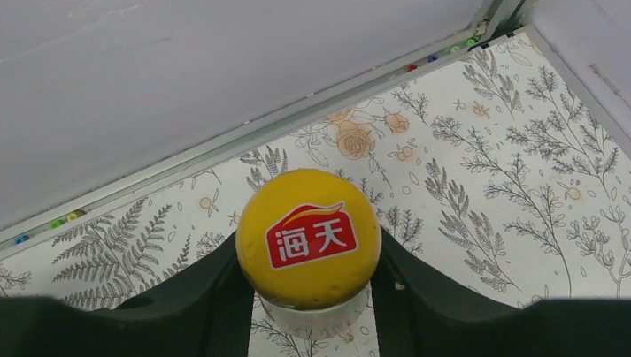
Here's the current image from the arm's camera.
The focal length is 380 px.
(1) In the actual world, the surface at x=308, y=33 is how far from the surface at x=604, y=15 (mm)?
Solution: 235 millimeters
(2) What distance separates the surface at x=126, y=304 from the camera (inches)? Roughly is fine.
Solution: It's roughly 3 inches from the lens.
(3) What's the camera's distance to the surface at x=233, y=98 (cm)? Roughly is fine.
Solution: Around 31 centimeters.
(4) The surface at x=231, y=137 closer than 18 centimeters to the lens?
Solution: no
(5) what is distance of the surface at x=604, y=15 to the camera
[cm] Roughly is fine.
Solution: 29 centimeters or so.
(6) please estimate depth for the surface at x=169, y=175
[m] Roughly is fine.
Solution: Somewhere near 0.31 meters.
